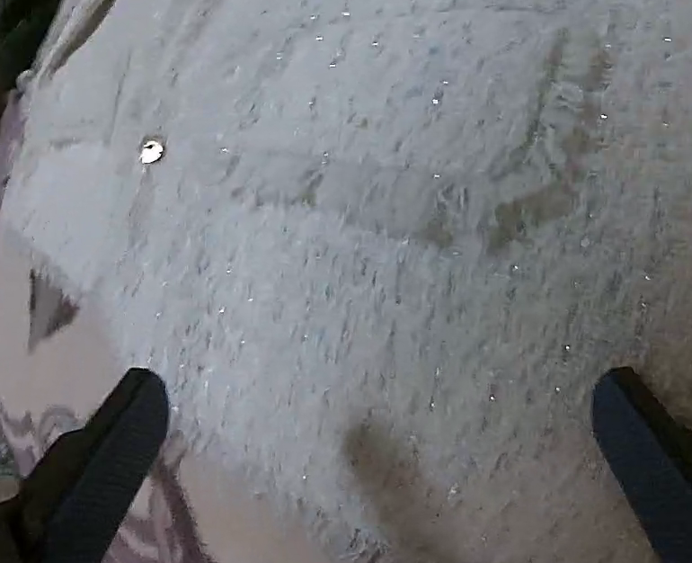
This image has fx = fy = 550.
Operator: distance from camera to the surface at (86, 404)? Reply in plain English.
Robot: The surface at (86, 404) has a depth from the camera of 324 millimeters.
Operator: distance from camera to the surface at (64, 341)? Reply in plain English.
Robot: The surface at (64, 341) has a depth from the camera of 362 millimeters.
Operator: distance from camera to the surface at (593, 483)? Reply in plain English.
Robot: The surface at (593, 483) has a depth from the camera of 123 millimeters.
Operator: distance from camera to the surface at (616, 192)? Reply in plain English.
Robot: The surface at (616, 192) has a depth from the camera of 128 millimeters.
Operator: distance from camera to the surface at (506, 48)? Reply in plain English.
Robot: The surface at (506, 48) has a depth from the camera of 153 millimeters.
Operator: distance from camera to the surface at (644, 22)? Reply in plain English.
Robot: The surface at (644, 22) has a depth from the camera of 124 millimeters.
